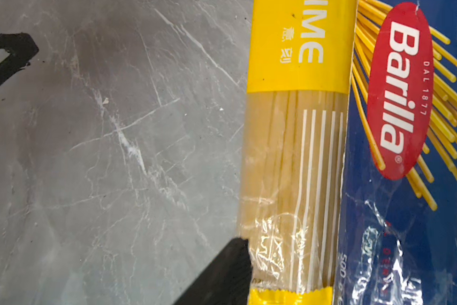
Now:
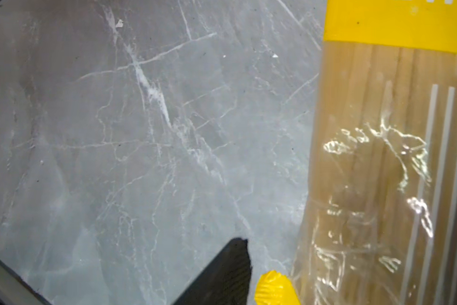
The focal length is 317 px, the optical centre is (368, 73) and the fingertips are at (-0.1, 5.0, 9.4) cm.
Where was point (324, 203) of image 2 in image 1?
[248, 197]
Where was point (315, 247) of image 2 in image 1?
[242, 227]
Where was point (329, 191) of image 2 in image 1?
[251, 188]
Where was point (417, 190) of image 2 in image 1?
[299, 175]
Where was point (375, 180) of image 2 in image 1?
[277, 175]
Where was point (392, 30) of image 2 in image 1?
[282, 81]
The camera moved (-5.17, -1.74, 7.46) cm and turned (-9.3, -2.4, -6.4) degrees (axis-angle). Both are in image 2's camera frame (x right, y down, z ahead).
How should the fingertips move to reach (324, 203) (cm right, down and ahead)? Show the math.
Match in image 1: (248, 197)
Lens distortion: small
Without the rotation = (248, 197) rotated by (9.3, 2.4, 6.4) degrees = (258, 127)
Parallax in y = 127 − 203 = -76 px
Pixels from centre = 127 − 73 = 54 px
Depth = (focal length × move down − pixels from centre × move ahead) / parallax = (317 × (-1.74) − 54 × 7.46) / (-76) = (-551.58 − 402.84) / (-76) = -954.42 / (-76) = 12.6 cm
Right of the camera ≈ -1.7 cm
Down from the camera ≈ 4.8 cm
Offset = (right, down, depth) − fingertips = (-1.7, 4.8, 12.6) − (-0.1, 5.0, 9.4) = (-1.6, -0.2, 3.2) cm
Would the fingertips close on that exact spot? no
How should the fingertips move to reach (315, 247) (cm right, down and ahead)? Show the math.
Match in image 1: (242, 227)
Lens distortion: small
Without the rotation = (242, 227) rotated by (9.3, 2.4, 6.4) degrees = (252, 153)
Parallax in y = 153 − 247 = -94 px
Pixels from centre = 153 − 73 = 80 px
Depth = (focal length × move down − pixels from centre × move ahead) / parallax = (317 × (-1.74) − 80 × 7.46) / (-94) = (-551.58 − 596.8) / (-94) = -1148.38 / (-94) = 12.2 cm
Right of the camera ≈ -2.0 cm
Down from the camera ≈ 6.3 cm
Offset = (right, down, depth) − fingertips = (-2.0, 6.3, 12.2) − (-0.1, 5.0, 9.4) = (-1.9, 1.3, 2.8) cm
Would the fingertips close on that exact spot? no
